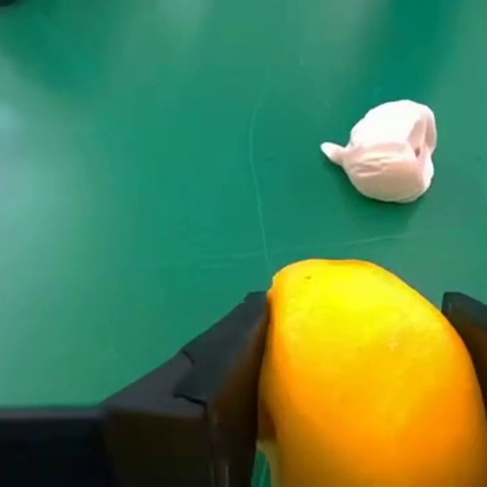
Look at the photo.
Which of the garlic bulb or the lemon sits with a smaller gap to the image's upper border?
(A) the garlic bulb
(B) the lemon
A
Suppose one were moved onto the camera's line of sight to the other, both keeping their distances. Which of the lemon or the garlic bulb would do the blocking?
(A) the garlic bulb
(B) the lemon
B
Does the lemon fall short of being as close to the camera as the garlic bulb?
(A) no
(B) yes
A
